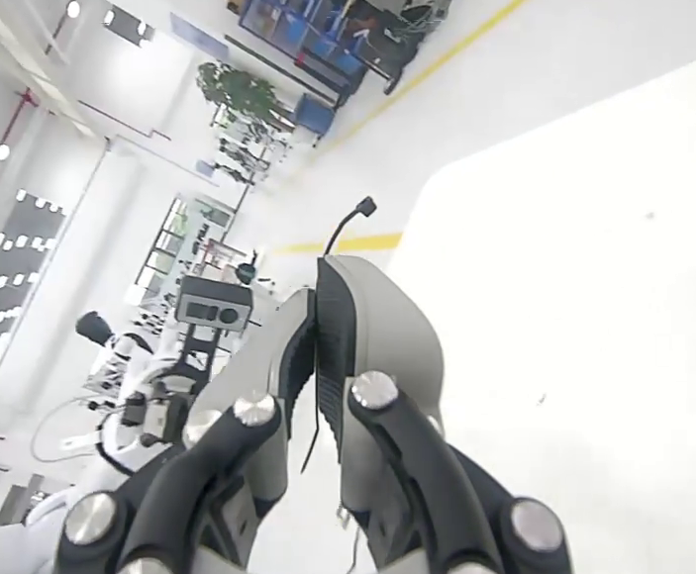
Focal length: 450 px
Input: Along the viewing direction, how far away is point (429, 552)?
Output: Depth: 0.066 m.
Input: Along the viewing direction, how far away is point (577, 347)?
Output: Depth: 0.458 m.
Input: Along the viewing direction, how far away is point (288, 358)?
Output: Depth: 0.101 m.
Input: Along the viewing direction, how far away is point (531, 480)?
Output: Depth: 0.439 m.
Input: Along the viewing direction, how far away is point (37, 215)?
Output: Depth: 6.853 m.
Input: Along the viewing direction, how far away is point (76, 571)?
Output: Depth: 0.061 m.
